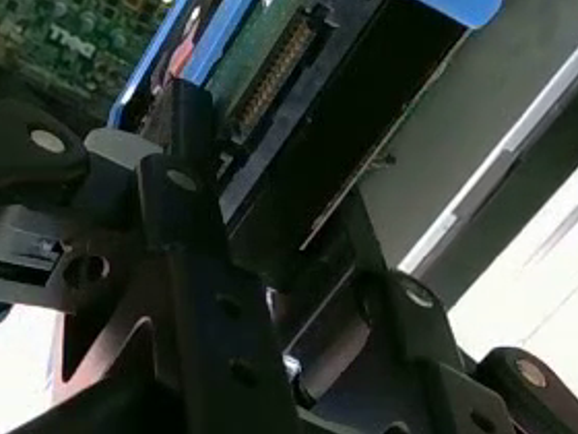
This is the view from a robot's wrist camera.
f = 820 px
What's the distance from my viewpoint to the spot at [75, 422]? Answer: 74 millimetres
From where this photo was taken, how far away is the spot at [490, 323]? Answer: 561 millimetres
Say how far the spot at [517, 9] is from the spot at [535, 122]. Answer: 125 millimetres
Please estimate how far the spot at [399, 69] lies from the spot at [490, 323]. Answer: 456 millimetres
